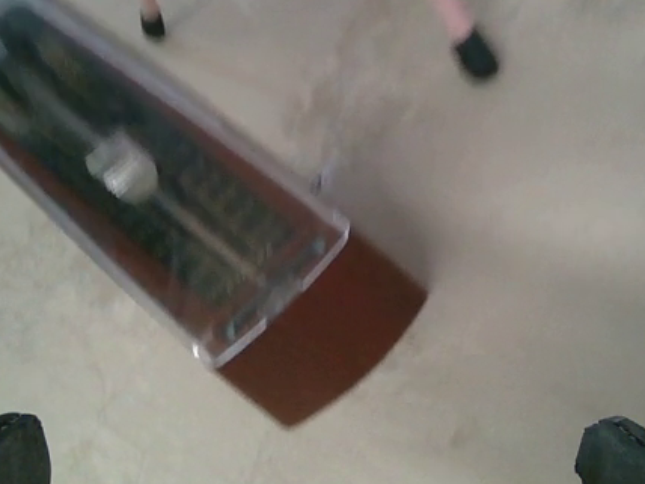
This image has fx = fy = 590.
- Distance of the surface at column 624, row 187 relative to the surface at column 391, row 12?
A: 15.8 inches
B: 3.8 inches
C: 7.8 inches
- C
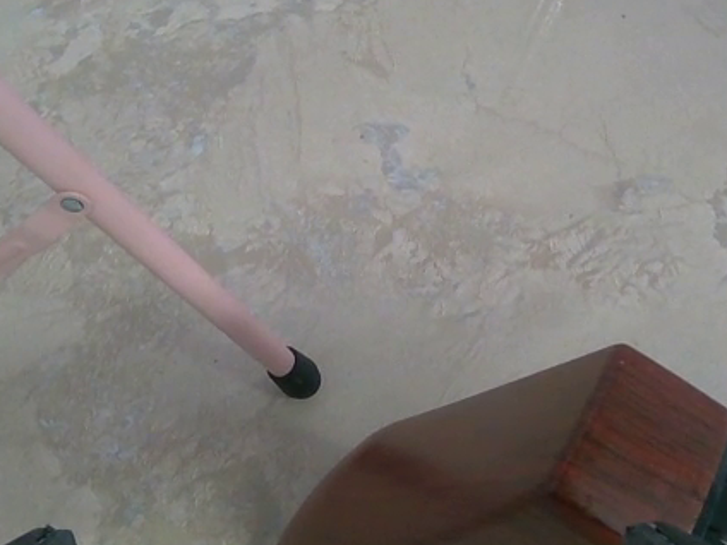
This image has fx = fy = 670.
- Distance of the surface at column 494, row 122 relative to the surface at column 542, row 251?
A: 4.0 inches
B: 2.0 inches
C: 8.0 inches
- A
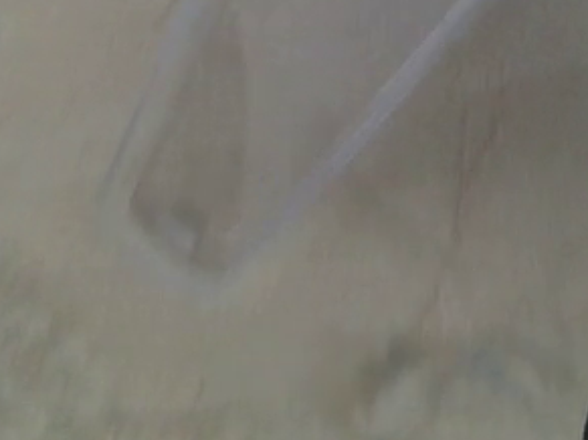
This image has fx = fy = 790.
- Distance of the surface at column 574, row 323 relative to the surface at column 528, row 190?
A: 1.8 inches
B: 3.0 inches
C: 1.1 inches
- C
